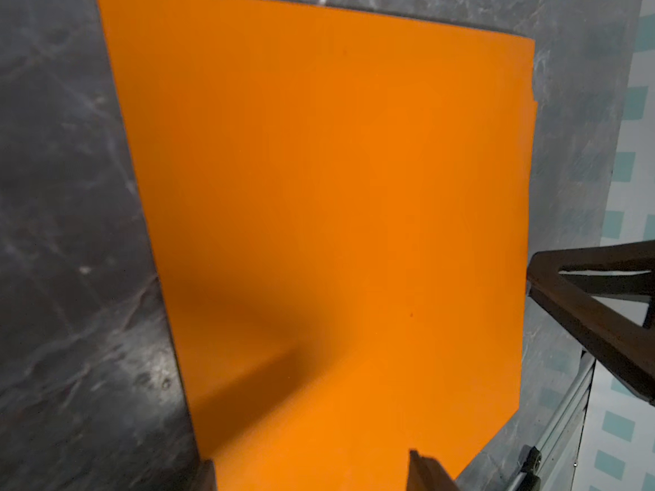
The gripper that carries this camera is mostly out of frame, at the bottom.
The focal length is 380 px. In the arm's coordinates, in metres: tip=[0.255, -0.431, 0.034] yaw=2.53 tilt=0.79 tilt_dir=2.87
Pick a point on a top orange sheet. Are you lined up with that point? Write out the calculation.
Top orange sheet: pixel (329, 136)
Spot straight below the gripper: (260, 448)
Offset right in the image ≈ 0.024 m
Offset up in the image ≈ 0.081 m
Image right, in the arm's axes = (cos(yaw), sin(yaw)) = (cos(2.53), sin(2.53)) = (-0.819, 0.574)
Image up, in the arm's axes = (-sin(yaw), cos(yaw)) = (-0.574, -0.819)
Move = offset right × image right + offset up × image up = 0.024 × (-0.819, 0.574) + 0.081 × (-0.574, -0.819) = (-0.066, -0.053) m
Goal = tip + move = (0.255, -0.431) + (-0.066, -0.053) = (0.189, -0.484) m
Length of the move = √((-0.066)² + (-0.053)²) = 0.085 m
Lined up (within 0.02 m)? 0.085 ≥ 0.02, so no
